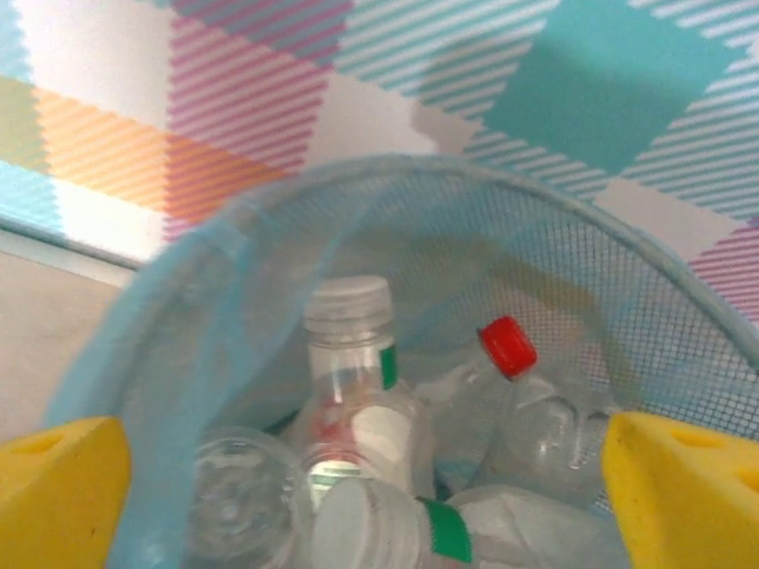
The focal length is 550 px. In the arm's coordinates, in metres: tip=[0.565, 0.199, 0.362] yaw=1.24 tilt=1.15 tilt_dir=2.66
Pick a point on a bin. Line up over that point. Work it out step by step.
Bin: at (197, 293)
Spot straight below the gripper: (251, 553)
Error right in the picture ≈ -0.033 m
Error up in the picture ≈ 0.059 m
Picture right, in the arm's axes = (cos(yaw), sin(yaw)) = (cos(1.24), sin(1.24)) = (0.325, 0.946)
Picture up, in the arm's axes = (-sin(yaw), cos(yaw)) = (-0.946, 0.325)
Move = error right × picture right + error up × picture up = -0.033 × (0.325, 0.946) + 0.059 × (-0.946, 0.325) = (-0.067, -0.012) m
Target = tip + move = (0.565, 0.199) + (-0.067, -0.012) = (0.498, 0.187) m
Distance to move = √((-0.067)² + (-0.012)²) = 0.068 m
Lined up before moving (within 0.02 m)? 0.068 ≥ 0.02, so no
